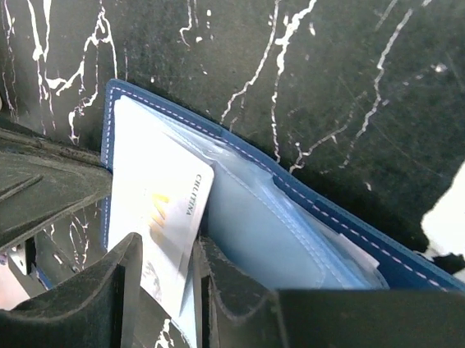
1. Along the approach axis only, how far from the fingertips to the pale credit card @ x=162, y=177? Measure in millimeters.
16 millimeters
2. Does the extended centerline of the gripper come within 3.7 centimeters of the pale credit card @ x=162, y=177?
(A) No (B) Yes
B
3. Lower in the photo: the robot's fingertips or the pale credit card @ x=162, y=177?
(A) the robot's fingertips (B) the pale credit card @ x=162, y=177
A
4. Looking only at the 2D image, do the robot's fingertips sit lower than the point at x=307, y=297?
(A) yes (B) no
B
